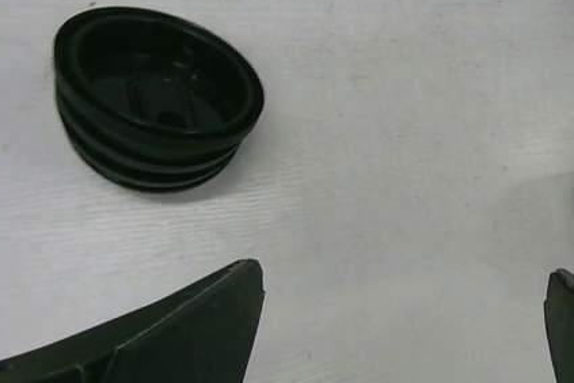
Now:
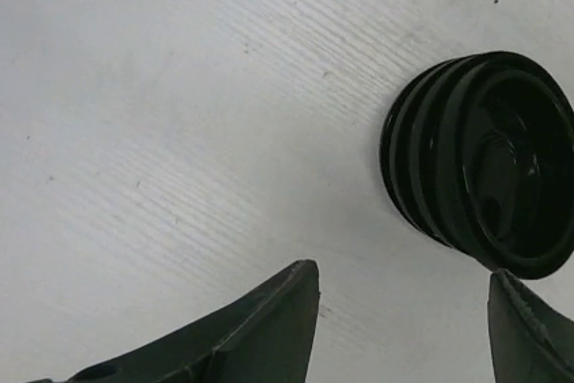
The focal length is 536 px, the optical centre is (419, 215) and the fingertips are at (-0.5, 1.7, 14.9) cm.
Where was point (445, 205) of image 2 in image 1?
[127, 140]
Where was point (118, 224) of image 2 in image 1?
out of view
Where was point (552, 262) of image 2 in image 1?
[252, 111]
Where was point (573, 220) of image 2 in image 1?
[247, 80]
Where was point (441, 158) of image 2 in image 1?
[95, 120]
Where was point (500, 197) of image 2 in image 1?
[173, 107]
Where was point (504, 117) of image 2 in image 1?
[130, 64]
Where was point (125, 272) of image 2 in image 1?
out of view
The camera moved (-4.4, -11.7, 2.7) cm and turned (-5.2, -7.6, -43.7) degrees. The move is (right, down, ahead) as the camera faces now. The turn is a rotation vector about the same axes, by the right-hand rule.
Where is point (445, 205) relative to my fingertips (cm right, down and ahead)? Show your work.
In image 1: (127, 140)
Lens distortion: small
With the camera's turn undone = (127, 140) rotated by (5.2, 7.6, 43.7) degrees = (344, -55)
Parallax in y = -55 - 205 = -260 px
Pixels from centre = -55 - 215 = -270 px
Depth = (focal length × move down - pixels from centre × move ahead) / parallax = (536 × (-11.7) - (-270) × 2.7) / (-260) = (-6271.2 - (-729)) / (-260) = -5542.2 / (-260) = 21.3 cm
Right of the camera = (x - centre x) × depth / focal length = (445 - 419) × 21.3 / 536 = 1.0 cm
Down from the camera = (y - centre y) × depth / focal length = (205 - 215) × 21.3 / 536 = -0.4 cm
From the fingertips = (right, down, depth) - fingertips = (1.0, -0.4, 21.3) - (-0.5, 1.7, 14.9) = (1.5, -2.1, 6.4) cm
Would closing now pinch that exact spot? no
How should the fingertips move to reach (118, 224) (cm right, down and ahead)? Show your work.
In image 1: out of view, so can't triangulate
Depth ≈ 26.0 cm
Right of the camera ≈ -14.8 cm
Down from the camera ≈ 0.5 cm
From the fingertips = (right, down, depth) - fingertips = (-14.8, 0.5, 26.0) - (-0.5, 1.7, 14.9) = (-14.3, -1.2, 11.1) cm
Would closing now pinch that exact spot? no
